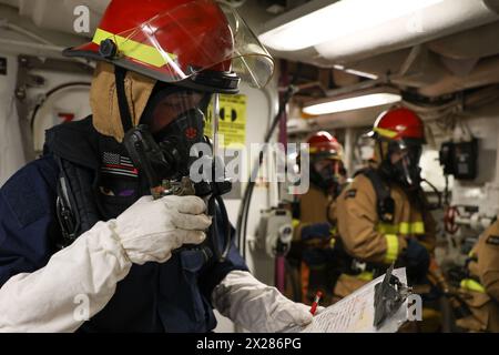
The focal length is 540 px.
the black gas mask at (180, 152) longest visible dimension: 381 millimeters.
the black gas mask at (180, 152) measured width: 157 millimeters.
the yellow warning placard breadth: 186 millimeters.
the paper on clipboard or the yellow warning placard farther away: The yellow warning placard.
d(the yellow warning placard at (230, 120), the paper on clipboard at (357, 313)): 1108 millimeters.
